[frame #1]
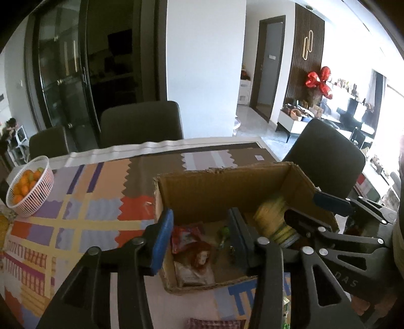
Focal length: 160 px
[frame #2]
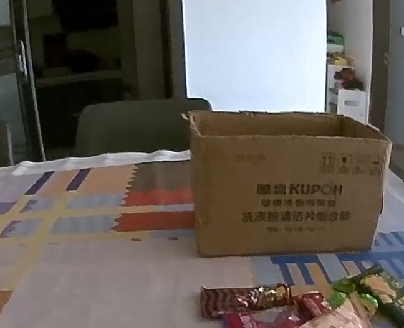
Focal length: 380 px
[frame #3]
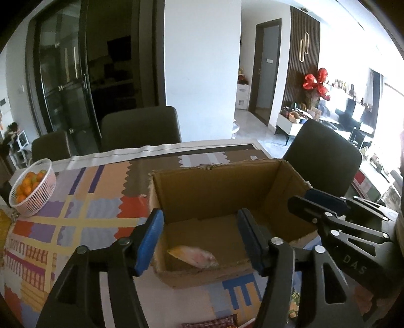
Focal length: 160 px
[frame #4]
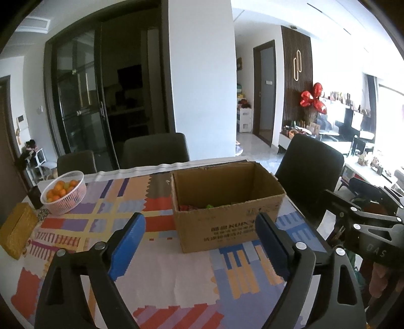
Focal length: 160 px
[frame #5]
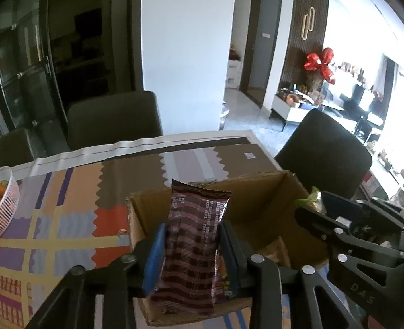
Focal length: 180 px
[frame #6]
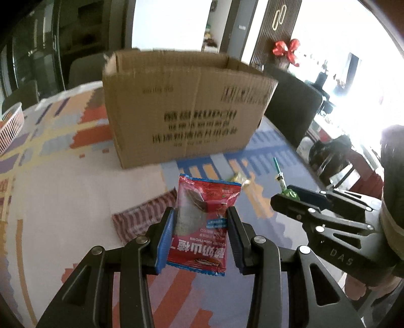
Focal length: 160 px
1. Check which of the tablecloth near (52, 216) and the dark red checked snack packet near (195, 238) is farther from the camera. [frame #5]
the tablecloth
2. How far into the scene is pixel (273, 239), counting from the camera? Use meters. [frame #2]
0.445 metres
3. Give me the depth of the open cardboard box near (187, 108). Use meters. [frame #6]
0.174 metres
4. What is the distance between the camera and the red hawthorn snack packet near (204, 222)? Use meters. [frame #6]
0.108 metres
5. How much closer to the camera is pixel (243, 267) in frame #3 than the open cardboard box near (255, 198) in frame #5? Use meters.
0.112 metres
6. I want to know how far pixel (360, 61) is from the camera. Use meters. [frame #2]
3.668 metres
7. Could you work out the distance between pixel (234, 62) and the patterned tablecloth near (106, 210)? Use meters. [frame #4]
1.469 metres
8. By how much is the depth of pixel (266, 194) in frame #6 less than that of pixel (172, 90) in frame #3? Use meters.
0.859 metres
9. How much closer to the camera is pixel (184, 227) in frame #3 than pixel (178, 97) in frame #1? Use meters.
0.834 metres
